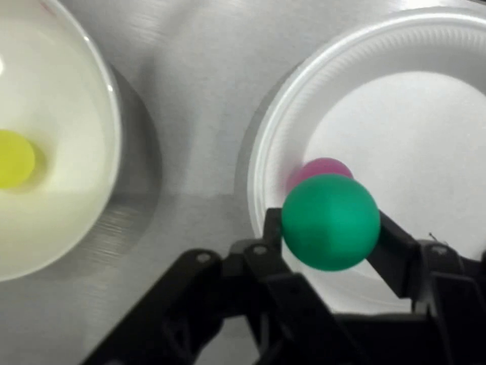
1. I want to know how far the green ball at (330, 223) is from the camera. I need it in cm. Round it. Spell it out.
Fifteen centimetres.
2. Before the grasp: does the green ball at (330, 223) fit within a 2 centimetres grip aperture? Reply YES or NO.
NO.
3. Q: distance between the green ball at (330, 223) and the white plate at (423, 152)? I need it in cm. Round it. Spell it out.
Sixteen centimetres.
